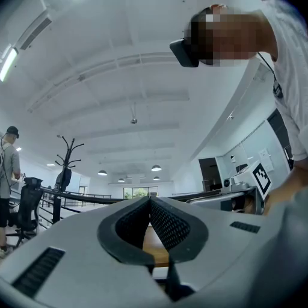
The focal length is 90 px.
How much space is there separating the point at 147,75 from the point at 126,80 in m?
0.683

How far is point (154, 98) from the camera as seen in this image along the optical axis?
9.880 ft

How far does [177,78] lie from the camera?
2.344m

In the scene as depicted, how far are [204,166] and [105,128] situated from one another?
562.3cm

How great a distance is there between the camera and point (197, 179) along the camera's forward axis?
13.983 ft

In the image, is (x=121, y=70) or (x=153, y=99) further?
(x=153, y=99)

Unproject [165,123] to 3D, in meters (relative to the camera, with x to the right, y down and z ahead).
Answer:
(0.592, -1.516, 4.387)

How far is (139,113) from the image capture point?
143.90 inches

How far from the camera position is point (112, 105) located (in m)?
2.991

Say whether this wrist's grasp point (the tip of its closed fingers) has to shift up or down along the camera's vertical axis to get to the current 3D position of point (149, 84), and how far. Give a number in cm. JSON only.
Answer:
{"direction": "up", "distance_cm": 231.7}

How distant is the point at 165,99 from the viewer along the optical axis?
9.862ft

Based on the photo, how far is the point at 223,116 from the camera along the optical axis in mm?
1706

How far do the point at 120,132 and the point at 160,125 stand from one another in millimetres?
2140

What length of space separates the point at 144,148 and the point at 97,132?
10.198 feet

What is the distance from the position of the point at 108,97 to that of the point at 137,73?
1341 millimetres

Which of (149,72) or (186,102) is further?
(186,102)

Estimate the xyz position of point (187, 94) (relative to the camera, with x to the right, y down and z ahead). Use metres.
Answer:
(1.286, -2.200, 2.937)

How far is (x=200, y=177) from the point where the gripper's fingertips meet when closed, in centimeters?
489.9

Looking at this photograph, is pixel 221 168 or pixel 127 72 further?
pixel 221 168

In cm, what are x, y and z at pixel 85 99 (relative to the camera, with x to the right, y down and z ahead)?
(-249.2, -199.8, 253.8)

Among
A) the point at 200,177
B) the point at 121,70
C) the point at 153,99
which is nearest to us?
the point at 121,70

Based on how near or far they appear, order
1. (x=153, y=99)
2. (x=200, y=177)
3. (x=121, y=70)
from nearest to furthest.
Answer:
1. (x=121, y=70)
2. (x=153, y=99)
3. (x=200, y=177)

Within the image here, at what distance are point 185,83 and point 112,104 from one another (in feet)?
8.904

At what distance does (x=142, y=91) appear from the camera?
8.843ft

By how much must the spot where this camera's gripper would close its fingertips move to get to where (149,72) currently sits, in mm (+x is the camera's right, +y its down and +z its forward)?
(-106, -2467, 2033)

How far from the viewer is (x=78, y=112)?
114.59 inches

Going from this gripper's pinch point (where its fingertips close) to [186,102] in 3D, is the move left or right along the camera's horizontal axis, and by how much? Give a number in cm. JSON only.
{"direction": "right", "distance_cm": 132.5}
